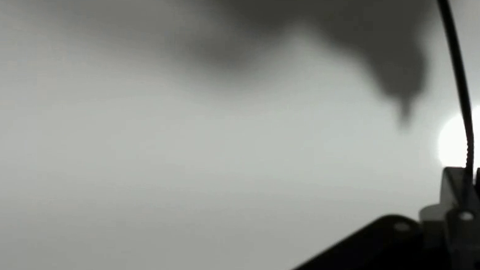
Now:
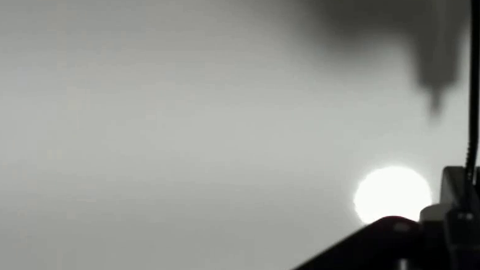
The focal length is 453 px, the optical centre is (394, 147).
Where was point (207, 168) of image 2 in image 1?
[264, 148]
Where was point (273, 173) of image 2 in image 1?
[326, 129]
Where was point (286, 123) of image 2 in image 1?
[317, 73]
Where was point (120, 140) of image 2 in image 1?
[175, 149]
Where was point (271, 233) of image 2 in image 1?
[349, 191]
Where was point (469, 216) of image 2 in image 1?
on the gripper
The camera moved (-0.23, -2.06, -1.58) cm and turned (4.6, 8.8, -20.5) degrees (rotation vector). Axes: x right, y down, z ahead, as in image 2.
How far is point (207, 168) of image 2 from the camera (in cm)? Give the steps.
Match in image 1: (264, 148)
Lens distortion: small
With the camera's turn undone = (264, 148) rotated by (-4.6, -8.8, 20.5) degrees = (188, 124)
Parallax in y = 124 - 168 = -44 px
Pixels from centre = 124 - 147 = -23 px
Depth = (focal length * move down - pixels from centre * move ahead) / parallax = (453 * (-2.06) - (-23) * (-1.58)) / (-44) = (-933.18 - 36.34) / (-44) = -969.52 / (-44) = 22.0 cm
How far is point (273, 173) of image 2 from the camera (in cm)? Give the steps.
Match in image 1: (326, 129)
Lens distortion: small
With the camera's turn undone = (326, 129) rotated by (-4.6, -8.8, 20.5) degrees = (259, 129)
Parallax in y = 129 - 173 = -44 px
Pixels from centre = 129 - 147 = -18 px
Depth = (focal length * move down - pixels from centre * move ahead) / parallax = (453 * (-2.06) - (-18) * (-1.58)) / (-44) = (-933.18 - 28.44) / (-44) = -961.62 / (-44) = 21.9 cm
